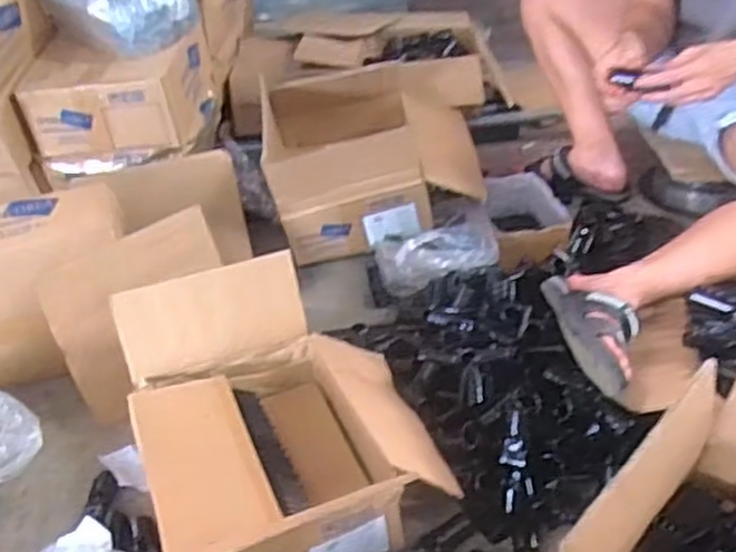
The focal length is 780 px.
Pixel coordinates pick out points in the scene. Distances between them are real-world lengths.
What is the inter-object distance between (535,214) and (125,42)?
85.0cm

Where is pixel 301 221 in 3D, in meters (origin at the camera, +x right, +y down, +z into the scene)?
(-0.125, -0.102, 1.468)

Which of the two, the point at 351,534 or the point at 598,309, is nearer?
the point at 351,534

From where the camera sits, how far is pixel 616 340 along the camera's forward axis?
1026 millimetres

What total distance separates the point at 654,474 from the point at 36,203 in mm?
990

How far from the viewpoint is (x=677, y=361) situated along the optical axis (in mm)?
1057

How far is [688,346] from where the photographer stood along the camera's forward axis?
1.077 meters

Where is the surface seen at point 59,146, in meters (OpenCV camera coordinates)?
(-0.589, -0.247, 1.460)

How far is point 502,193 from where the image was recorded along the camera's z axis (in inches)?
64.20

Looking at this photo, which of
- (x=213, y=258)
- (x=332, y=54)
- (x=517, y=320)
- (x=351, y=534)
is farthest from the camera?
(x=332, y=54)

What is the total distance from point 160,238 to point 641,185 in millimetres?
1051

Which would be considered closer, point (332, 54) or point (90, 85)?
point (90, 85)

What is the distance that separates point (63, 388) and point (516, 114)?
126.9cm

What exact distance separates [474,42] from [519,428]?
132.5 centimetres

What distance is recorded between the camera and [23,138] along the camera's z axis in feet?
4.725

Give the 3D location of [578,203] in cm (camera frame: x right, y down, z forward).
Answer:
(43.9, -15.2, 169.0)

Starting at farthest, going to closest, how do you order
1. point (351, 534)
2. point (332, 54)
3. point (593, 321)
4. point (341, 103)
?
point (332, 54) → point (341, 103) → point (593, 321) → point (351, 534)

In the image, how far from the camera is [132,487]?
1.102m

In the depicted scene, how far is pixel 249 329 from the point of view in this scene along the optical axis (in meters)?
1.151

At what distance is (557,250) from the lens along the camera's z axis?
1.430 metres

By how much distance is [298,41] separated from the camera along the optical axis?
1970mm

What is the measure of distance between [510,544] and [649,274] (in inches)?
17.14
